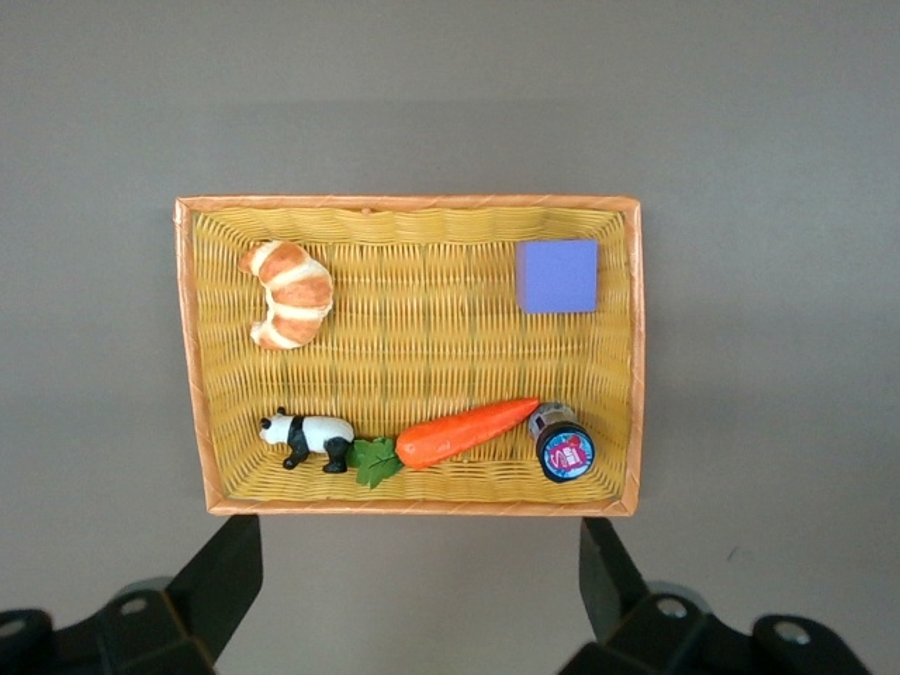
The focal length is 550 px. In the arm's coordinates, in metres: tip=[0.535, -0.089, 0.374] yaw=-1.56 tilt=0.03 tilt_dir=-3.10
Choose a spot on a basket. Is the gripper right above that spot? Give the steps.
Basket: at (426, 336)
Where the gripper would land: (444, 364)
Gap right in the image ~ -0.016 m
Gap up in the image ~ 0.027 m
Image right, in the arm's axes = (cos(yaw), sin(yaw)) = (cos(-1.56), sin(-1.56)) = (0.011, -1.000)
Image up, in the arm's axes = (-sin(yaw), cos(yaw)) = (1.000, 0.011)
Move = gap right * image right + gap up * image up = -0.016 * (0.011, -1.000) + 0.027 * (1.000, 0.011) = (0.027, 0.016) m
Goal = tip + move = (0.535, -0.089) + (0.027, 0.016) = (0.562, -0.073) m
Length of the move = sqrt(0.027**2 + 0.016**2) = 0.031 m
Lined up (within 0.02 m)? 0.031 >= 0.02, so no
